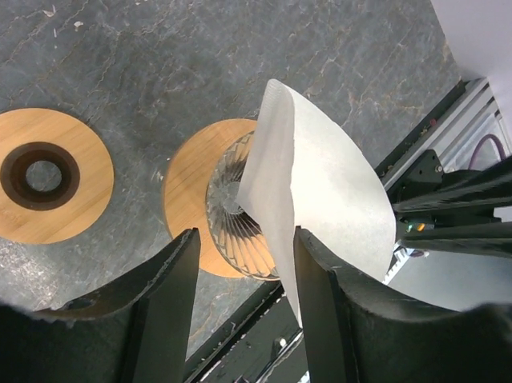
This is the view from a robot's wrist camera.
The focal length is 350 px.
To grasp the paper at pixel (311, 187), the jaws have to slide right.
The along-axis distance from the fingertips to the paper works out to 2.3 centimetres.
